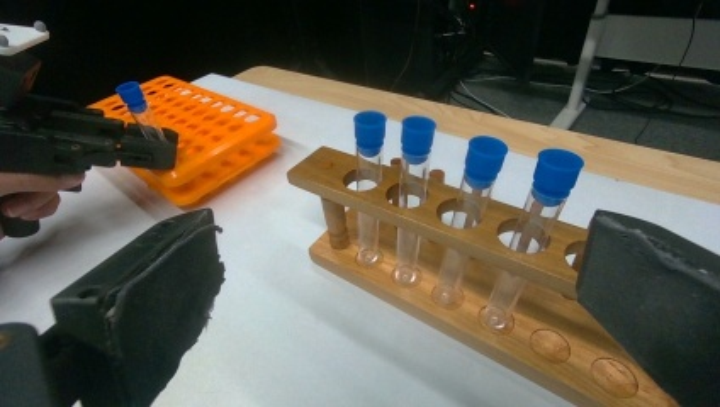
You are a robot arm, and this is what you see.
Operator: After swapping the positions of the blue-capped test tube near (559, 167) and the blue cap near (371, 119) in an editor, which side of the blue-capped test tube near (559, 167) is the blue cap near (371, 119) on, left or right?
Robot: right
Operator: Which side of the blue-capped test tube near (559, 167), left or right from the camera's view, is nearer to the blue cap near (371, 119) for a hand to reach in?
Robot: left
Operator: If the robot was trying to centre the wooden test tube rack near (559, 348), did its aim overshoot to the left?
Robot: yes
